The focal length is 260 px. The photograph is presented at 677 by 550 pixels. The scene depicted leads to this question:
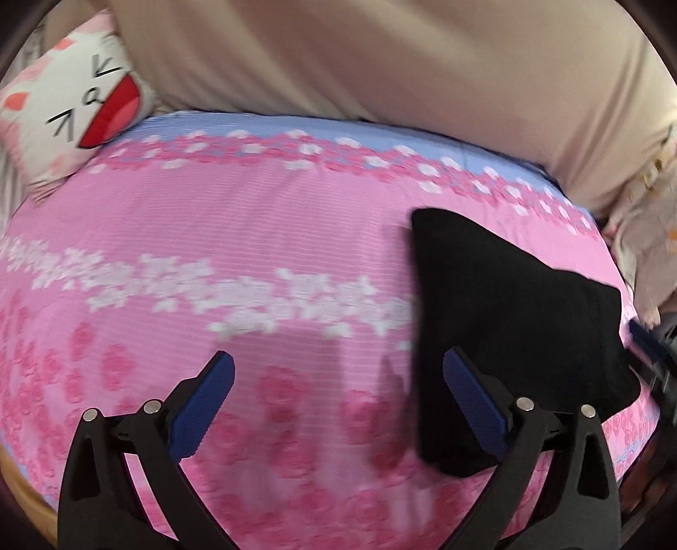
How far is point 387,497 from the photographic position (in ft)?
0.40

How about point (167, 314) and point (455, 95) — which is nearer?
point (167, 314)

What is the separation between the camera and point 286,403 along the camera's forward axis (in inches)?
6.16

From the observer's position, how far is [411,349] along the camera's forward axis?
0.19 metres

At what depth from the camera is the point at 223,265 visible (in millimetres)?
216

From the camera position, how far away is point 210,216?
25.0 centimetres

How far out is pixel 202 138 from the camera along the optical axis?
0.36m

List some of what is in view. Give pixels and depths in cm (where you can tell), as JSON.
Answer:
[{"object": "folded black pants", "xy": [507, 313]}, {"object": "pink flowered bedsheet", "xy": [253, 236], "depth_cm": 24.1}, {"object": "cartoon pillow", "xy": [71, 114]}]

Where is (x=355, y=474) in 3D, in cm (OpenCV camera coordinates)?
(1.2, 12.7, 13.2)

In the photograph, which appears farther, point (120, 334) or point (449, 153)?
point (449, 153)

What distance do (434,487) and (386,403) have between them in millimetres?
76

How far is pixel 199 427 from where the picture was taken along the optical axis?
0.229 ft

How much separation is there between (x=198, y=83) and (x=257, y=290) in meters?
0.47

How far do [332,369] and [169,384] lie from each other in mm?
120

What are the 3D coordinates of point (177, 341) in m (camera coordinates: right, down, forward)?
(-0.122, 0.050, 0.167)

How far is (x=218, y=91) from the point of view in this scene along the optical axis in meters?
0.38

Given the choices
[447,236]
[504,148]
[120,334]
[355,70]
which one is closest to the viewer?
[120,334]

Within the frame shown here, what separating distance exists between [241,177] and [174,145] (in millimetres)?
193
